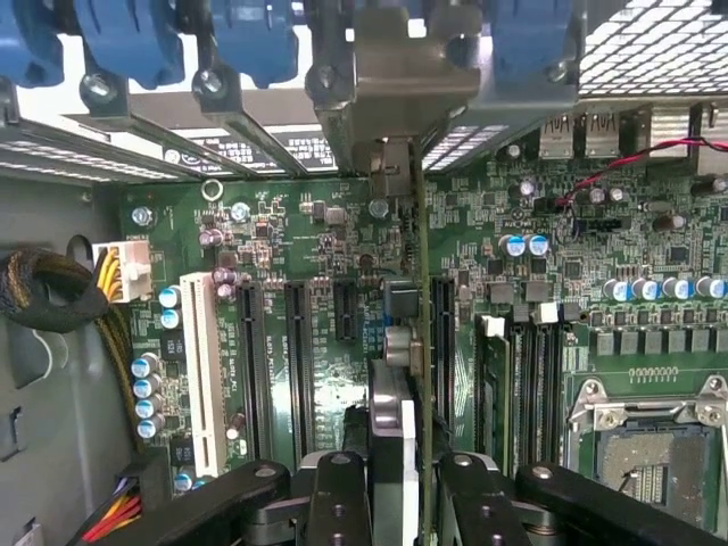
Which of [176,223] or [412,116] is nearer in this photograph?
[412,116]

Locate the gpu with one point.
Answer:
(394, 427)

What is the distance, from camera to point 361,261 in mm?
191

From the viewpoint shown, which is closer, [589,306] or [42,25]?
[42,25]

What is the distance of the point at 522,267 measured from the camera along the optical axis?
192 mm

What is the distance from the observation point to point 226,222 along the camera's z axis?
7.48 inches

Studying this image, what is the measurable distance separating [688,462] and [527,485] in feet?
0.519

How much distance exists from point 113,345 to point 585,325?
203 mm

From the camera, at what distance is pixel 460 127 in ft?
0.322

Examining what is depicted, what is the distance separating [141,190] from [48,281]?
5.9 cm

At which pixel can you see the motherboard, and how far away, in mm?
(319, 263), 192 mm

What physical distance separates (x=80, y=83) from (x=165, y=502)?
17.8 centimetres

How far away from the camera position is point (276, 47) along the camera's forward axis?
0.227 ft

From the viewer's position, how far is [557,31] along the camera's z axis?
0.067 m

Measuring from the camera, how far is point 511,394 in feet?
0.642

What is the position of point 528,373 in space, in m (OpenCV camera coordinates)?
(0.072, 0.041, 0.194)

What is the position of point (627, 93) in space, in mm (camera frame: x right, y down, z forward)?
(89, -62, 149)

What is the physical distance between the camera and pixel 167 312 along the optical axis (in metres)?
0.187
